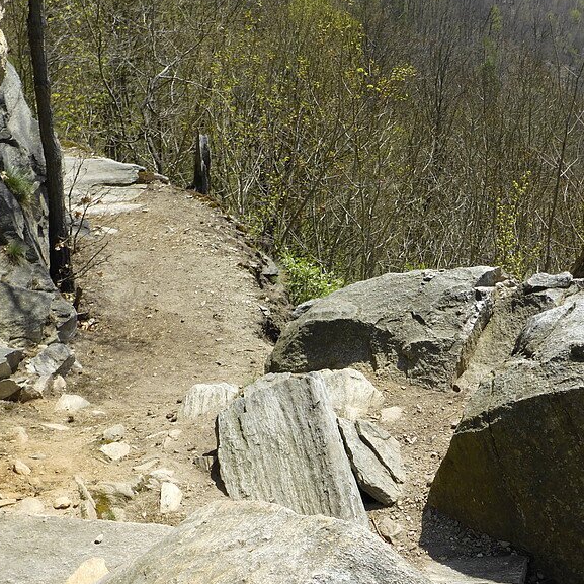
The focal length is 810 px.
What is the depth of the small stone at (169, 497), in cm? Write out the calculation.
Edges: (168, 480), (168, 514)
True size ≈ 21.6 cm
Size in the image = 514 − 480 = 34 px
Distance from the camera = focal length × true size ÷ size in the image = 810 × 21.6 ÷ 34 = 514.6 cm
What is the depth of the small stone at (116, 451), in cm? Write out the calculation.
Edges: (101, 452), (130, 446)
True size ≈ 21.5 cm
Size in the image = √((130 − 101)² + (452 − 446)²) = 30 px
Distance from the camera = focal length × true size ÷ size in the image = 810 × 21.5 ÷ 30 = 580.5 cm
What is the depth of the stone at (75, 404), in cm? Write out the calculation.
Edges: (57, 401), (89, 405)
True size ≈ 27.9 cm
Size in the image = √((89 − 57)² + (405 − 401)²) = 32 px
Distance from the camera = focal length × true size ÷ size in the image = 810 × 27.9 ÷ 32 = 706.2 cm
